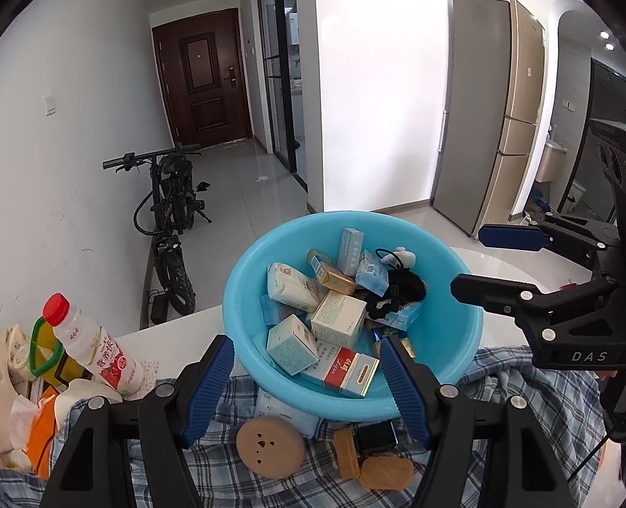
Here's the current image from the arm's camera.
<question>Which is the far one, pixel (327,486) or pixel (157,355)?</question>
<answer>pixel (157,355)</answer>
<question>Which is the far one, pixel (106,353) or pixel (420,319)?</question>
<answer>pixel (420,319)</answer>
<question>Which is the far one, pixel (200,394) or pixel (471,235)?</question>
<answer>pixel (471,235)</answer>
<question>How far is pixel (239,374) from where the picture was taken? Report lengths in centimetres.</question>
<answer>32.1</answer>
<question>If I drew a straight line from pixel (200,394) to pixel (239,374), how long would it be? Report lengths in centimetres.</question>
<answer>28.4</answer>
